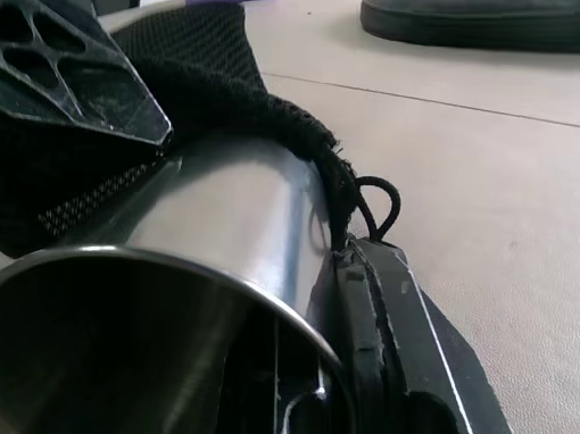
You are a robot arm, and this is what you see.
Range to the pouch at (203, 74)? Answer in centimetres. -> Its depth is about 8 centimetres.
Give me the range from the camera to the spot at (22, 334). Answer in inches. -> Its depth is about 3 inches.
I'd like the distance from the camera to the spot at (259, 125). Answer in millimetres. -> The spot at (259, 125) sits about 91 millimetres away.
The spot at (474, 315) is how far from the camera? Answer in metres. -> 0.11 metres.
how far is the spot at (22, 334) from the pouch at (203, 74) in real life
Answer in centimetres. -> approx 5 centimetres
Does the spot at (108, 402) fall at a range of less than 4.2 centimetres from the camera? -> no
